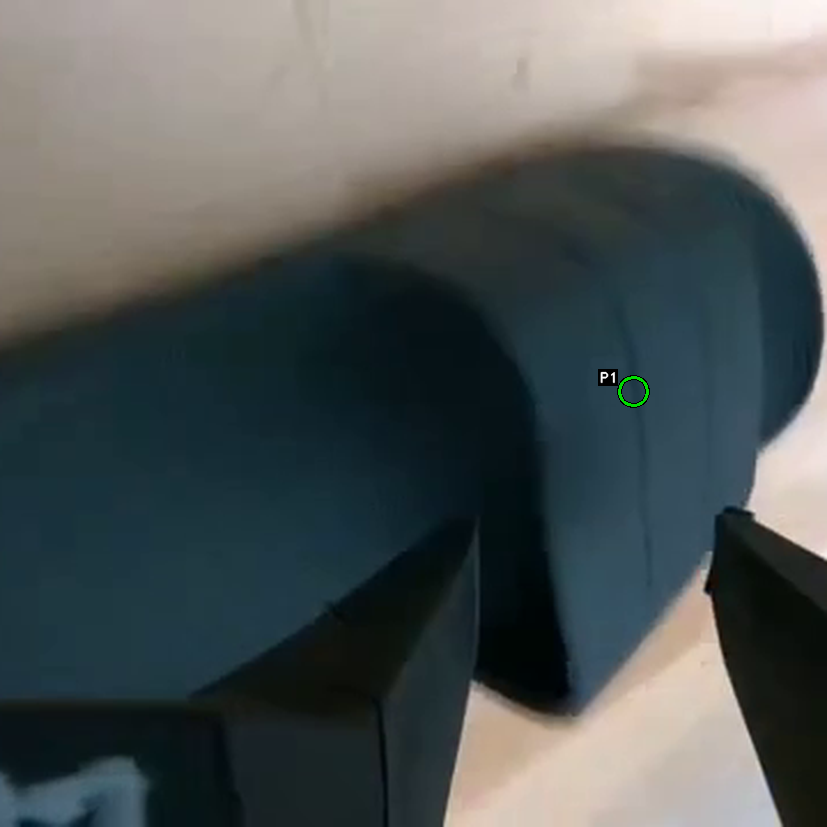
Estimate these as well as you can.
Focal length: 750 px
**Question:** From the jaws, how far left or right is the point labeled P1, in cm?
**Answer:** right: 0.9 centimetres

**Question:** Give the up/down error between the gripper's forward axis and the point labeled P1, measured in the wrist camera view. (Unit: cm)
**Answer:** up: 1.4 centimetres

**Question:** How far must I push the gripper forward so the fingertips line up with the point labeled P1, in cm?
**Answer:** approximately 3.1 centimetres

